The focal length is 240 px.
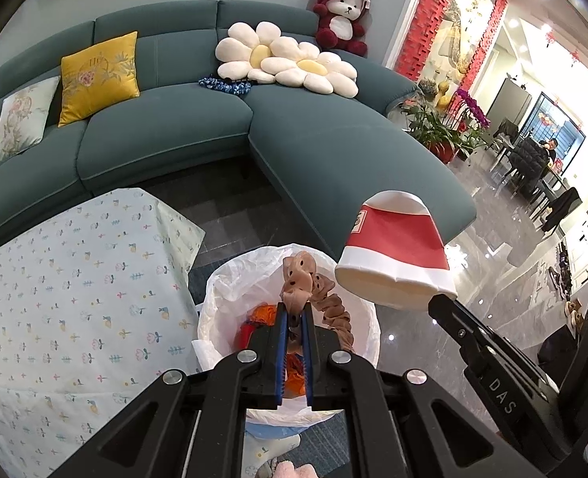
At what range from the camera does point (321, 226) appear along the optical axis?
2.076 feet

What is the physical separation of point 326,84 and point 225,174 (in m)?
0.683

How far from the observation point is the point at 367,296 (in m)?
0.158

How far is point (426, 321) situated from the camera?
0.883 metres

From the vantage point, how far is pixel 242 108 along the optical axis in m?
0.853

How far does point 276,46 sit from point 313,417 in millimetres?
1531

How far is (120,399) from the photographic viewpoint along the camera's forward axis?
204 millimetres

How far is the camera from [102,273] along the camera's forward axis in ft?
1.001

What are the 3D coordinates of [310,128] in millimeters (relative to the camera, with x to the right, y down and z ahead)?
(55, -381, 777)

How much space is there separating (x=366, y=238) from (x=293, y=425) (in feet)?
0.746

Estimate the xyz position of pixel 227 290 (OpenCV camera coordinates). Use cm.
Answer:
(-8.9, 6.8, 31.1)

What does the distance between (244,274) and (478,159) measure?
4.189 metres

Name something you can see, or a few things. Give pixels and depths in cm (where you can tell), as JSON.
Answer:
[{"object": "red-and-white plush bear", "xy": [343, 16]}, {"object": "pale flower-print cloth", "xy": [68, 296]}, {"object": "cup", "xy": [396, 249], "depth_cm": 15.7}, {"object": "teal sectional sofa", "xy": [166, 120], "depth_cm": 71.4}, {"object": "white plastic bag", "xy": [230, 289], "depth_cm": 31.3}]

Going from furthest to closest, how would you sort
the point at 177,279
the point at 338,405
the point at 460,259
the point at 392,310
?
the point at 460,259
the point at 392,310
the point at 177,279
the point at 338,405

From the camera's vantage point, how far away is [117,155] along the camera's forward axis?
630mm

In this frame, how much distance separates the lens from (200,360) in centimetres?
24.5

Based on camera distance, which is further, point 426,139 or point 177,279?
point 426,139

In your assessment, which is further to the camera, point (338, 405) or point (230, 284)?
point (230, 284)
